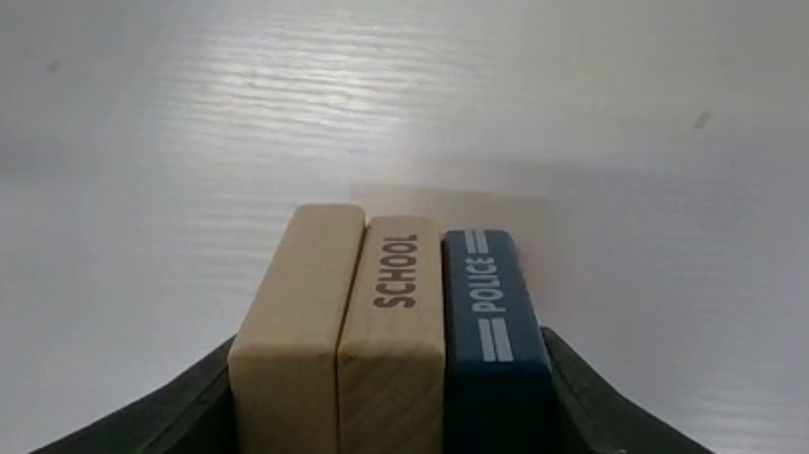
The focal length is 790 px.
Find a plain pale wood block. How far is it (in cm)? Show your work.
Location: (282, 360)
Edge pixels: (229, 354), (335, 364)
Span in the image = √((335 - 229)² + (364 - 354)²) = 106 px
Real span ≈ 1.5 cm
Distance from the camera = focal length · real span / span in the image = 790 · 1.5 / 106 = 11.2 cm
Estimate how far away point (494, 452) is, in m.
0.111
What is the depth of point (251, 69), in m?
0.245
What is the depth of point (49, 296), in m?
0.268
